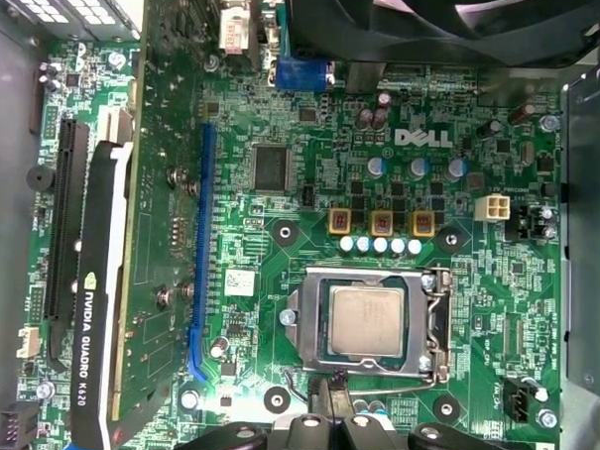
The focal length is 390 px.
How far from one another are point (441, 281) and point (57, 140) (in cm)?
18.9

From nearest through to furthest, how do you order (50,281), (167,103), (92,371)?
(92,371) → (167,103) → (50,281)

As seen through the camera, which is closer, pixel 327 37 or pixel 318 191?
pixel 327 37

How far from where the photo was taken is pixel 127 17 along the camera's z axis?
170 mm

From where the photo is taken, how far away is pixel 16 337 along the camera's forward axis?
0.575 ft

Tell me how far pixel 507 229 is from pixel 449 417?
0.288 feet

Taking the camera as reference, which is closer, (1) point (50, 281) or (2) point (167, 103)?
(2) point (167, 103)

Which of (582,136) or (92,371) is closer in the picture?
(92,371)

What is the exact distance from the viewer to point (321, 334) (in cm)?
17.2

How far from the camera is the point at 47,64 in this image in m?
0.18

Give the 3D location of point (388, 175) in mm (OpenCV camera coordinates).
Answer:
(40, -22, 181)

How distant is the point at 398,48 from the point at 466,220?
0.09 meters

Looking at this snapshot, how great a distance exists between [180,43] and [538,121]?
159 millimetres

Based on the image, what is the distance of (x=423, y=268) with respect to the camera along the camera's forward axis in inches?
6.94

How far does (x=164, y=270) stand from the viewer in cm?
13.1

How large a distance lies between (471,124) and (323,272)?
97mm

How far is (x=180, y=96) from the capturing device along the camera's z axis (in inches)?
5.57

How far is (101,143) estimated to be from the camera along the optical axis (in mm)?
116

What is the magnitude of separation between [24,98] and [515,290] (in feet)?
0.80

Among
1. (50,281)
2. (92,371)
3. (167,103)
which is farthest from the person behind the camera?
(50,281)

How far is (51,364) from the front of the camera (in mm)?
162

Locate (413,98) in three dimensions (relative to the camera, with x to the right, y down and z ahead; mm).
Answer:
(52, -59, 183)

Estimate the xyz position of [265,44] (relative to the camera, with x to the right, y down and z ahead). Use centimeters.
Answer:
(-1.6, -8.5, 18.4)
